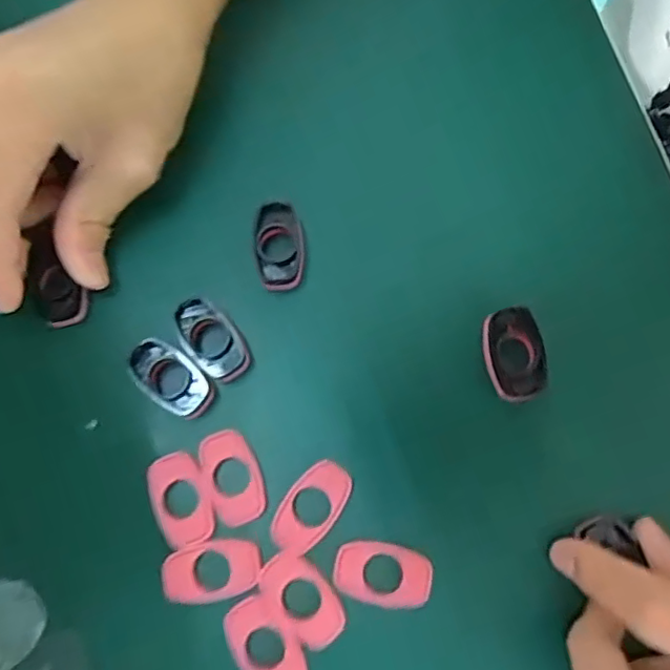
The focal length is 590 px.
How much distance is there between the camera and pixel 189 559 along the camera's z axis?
7.98 inches

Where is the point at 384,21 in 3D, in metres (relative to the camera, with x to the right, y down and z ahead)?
(0.027, -0.167, 0.317)

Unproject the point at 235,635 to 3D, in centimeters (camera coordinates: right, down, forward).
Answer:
(-3.3, 10.0, 19.7)

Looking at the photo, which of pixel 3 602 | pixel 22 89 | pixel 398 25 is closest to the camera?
pixel 22 89

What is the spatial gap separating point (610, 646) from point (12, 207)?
0.746 feet

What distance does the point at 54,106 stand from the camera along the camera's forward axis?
0.18m

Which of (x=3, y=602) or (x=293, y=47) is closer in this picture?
(x=3, y=602)

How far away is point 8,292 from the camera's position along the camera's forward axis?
210mm

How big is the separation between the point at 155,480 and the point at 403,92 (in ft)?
0.84

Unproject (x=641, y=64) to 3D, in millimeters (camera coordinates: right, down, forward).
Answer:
(128, -113, 248)

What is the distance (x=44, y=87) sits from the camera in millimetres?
179

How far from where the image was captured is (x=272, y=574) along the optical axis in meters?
0.20

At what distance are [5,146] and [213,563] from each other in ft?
0.49

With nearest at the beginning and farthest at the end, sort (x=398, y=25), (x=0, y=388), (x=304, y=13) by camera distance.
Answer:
(x=0, y=388) → (x=304, y=13) → (x=398, y=25)

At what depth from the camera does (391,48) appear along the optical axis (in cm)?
32.7

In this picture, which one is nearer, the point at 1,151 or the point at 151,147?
the point at 1,151

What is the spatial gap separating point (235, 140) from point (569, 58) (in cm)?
20.6

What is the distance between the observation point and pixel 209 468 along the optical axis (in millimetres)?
210

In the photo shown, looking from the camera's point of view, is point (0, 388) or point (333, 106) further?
point (333, 106)

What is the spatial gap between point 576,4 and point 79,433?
1.103 feet

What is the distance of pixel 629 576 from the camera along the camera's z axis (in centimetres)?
17.3

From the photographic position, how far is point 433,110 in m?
0.35
